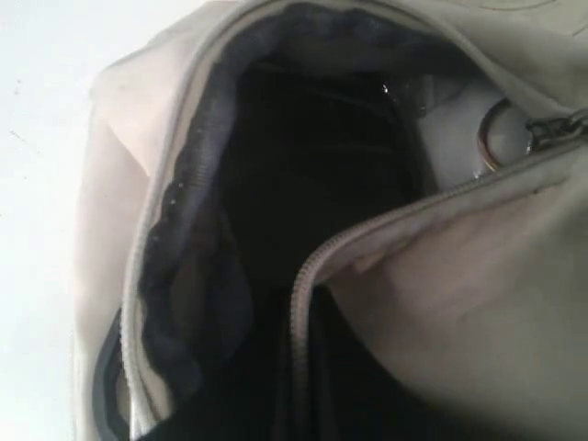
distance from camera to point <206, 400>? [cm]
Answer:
Roughly 6.9 cm.
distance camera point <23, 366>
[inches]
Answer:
That's 11.4 in.
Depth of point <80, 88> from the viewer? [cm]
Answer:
Its depth is about 34.4 cm.
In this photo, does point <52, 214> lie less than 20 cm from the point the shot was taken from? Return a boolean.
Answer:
false
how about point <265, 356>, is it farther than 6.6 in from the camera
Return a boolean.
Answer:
false
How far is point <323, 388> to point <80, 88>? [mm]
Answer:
The distance is about 338 mm.
